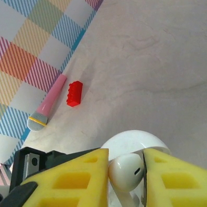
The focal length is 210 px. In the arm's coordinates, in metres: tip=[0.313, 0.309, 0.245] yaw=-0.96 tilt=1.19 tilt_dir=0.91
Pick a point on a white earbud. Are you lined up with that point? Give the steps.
White earbud: at (125, 171)
Where the gripper would land if lowered vertically: (126, 159)
Gap right in the image ≈ 0.005 m
Gap up in the image ≈ -0.007 m
Image right, in the arm's axes = (cos(yaw), sin(yaw)) = (cos(-0.96), sin(-0.96)) = (0.574, -0.819)
Image up, in the arm's axes = (-sin(yaw), cos(yaw)) = (0.819, 0.574)
Move = gap right · image right + gap up · image up = 0.005 · (0.574, -0.819) + (-0.007) · (0.819, 0.574) = (-0.003, -0.008) m
New position = tip + move = (0.313, 0.309) + (-0.003, -0.008) = (0.310, 0.301) m
Distance to move = √((-0.003)² + (-0.008)²) = 0.009 m
Lined up (within 0.02 m)? 0.009 < 0.02, so yes
